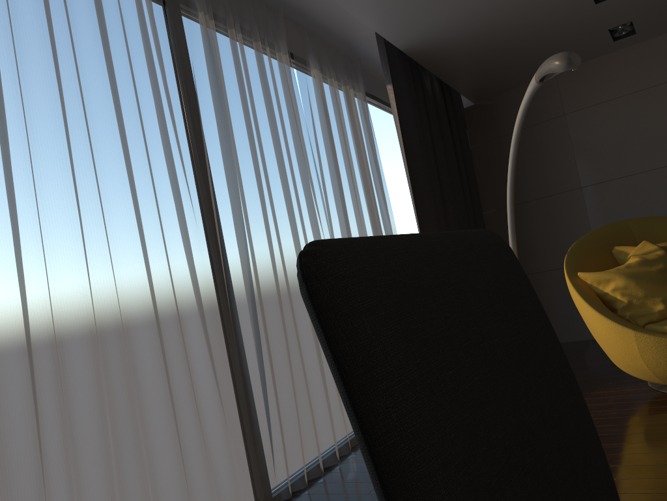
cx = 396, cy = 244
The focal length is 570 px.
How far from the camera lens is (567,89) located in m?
5.29

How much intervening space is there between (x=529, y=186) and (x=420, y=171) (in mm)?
1709

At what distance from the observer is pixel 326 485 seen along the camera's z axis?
2.82 m

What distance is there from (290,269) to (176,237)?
2.80 feet

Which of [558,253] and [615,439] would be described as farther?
[558,253]

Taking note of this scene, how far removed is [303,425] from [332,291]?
110 inches

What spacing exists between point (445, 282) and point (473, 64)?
4.54 m

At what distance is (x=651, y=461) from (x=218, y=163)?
2.31m

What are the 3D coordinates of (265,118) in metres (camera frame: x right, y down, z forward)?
(-0.73, -0.70, 3.19)

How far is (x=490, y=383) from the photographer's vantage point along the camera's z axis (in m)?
0.42

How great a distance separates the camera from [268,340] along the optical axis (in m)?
2.79

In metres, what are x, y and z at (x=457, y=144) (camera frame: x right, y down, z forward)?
(0.57, -0.94, 5.38)

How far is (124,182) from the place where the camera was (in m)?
2.17

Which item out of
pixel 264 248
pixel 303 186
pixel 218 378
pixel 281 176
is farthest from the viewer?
pixel 303 186

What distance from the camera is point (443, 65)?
14.9 ft

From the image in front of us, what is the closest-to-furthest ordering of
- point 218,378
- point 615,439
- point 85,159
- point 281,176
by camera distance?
point 85,159 < point 218,378 < point 615,439 < point 281,176

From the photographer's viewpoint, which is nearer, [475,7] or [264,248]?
[264,248]

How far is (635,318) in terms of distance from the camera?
122 inches

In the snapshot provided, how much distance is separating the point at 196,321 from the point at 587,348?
3.61 metres

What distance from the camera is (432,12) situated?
3.58m

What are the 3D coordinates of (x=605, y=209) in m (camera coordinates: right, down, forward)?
(1.89, -0.32, 5.18)

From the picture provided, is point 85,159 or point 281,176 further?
point 281,176

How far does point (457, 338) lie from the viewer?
0.41 meters
